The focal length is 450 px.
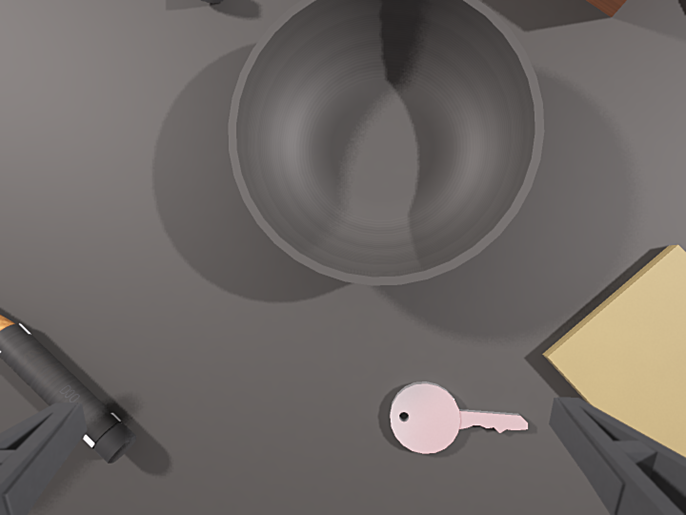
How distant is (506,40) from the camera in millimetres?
154

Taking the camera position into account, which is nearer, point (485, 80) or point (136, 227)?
point (485, 80)

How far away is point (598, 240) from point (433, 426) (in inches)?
3.93

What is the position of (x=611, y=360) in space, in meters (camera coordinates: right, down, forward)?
(0.103, 0.039, 0.173)

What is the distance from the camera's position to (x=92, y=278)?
7.90 inches

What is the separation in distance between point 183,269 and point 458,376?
0.126 meters

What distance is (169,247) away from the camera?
0.198 metres

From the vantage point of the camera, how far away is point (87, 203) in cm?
20.2

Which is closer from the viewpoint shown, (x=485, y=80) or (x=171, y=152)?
(x=485, y=80)

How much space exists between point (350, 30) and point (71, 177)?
0.139 metres

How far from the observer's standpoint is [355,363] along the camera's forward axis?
18.8 centimetres

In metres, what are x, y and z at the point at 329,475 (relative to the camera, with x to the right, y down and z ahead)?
(-0.006, 0.091, 0.188)

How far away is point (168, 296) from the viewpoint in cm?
19.7

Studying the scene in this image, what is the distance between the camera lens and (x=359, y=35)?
0.582ft

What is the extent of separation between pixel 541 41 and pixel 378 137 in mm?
77

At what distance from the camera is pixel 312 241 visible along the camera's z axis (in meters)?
0.172
